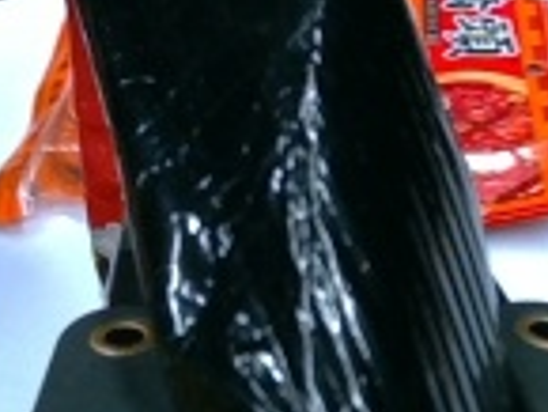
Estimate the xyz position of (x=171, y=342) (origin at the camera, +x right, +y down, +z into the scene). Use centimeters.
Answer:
(-0.8, 1.0, 6.5)

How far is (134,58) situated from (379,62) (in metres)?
0.023

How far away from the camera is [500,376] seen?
0.234 ft

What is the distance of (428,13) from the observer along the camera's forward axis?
411 mm

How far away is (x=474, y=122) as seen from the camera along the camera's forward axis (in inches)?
14.31

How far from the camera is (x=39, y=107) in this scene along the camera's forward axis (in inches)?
16.01

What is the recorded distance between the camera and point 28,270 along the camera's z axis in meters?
0.349

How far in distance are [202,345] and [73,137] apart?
325mm

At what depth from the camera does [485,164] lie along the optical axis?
1.140ft

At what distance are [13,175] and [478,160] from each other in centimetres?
20.6

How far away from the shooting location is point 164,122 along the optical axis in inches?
2.89

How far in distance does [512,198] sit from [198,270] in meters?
0.285

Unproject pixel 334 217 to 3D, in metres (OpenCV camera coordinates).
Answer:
(0.005, 0.001, 0.067)

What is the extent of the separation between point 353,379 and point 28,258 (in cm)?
31.0

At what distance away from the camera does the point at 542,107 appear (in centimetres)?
36.5

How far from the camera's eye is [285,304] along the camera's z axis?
6.4 centimetres

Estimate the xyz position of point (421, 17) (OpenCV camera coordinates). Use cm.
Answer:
(7.3, -9.5, 40.9)
